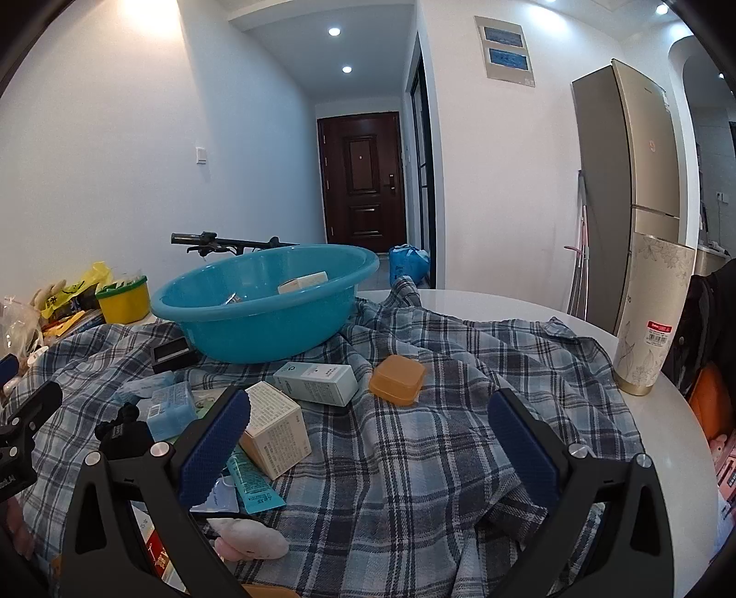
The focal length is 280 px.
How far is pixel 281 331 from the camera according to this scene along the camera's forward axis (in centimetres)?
29.7

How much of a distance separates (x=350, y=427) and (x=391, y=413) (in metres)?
0.044

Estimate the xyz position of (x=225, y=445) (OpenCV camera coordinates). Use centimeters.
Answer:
(-4.8, 4.7, 8.0)

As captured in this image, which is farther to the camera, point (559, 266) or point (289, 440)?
point (559, 266)

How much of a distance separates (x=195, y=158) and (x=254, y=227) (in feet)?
2.520

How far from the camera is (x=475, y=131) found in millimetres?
1229

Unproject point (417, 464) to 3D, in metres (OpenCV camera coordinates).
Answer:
(0.033, 0.101, 0.161)

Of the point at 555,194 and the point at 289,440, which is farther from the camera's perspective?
the point at 555,194

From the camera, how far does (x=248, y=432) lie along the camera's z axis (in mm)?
158

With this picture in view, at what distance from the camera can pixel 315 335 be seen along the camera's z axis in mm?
334

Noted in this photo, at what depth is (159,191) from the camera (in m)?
0.891

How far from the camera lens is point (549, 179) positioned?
1276 mm

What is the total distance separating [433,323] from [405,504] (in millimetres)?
254

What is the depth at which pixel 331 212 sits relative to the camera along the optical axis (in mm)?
4021

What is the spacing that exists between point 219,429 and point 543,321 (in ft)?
1.447

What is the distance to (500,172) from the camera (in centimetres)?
130.5

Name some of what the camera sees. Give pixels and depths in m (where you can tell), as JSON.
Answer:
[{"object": "pale carton", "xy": [304, 282]}, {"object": "cream box", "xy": [276, 428], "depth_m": 0.168}, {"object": "blue basin", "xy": [262, 313], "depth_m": 0.272}, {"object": "plaid cloth", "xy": [414, 442], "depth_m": 0.175}, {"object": "long white-and-green carton", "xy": [318, 383], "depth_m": 0.234}, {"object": "orange lidded tub", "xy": [398, 380], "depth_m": 0.225}]

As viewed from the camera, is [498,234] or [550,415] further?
[498,234]
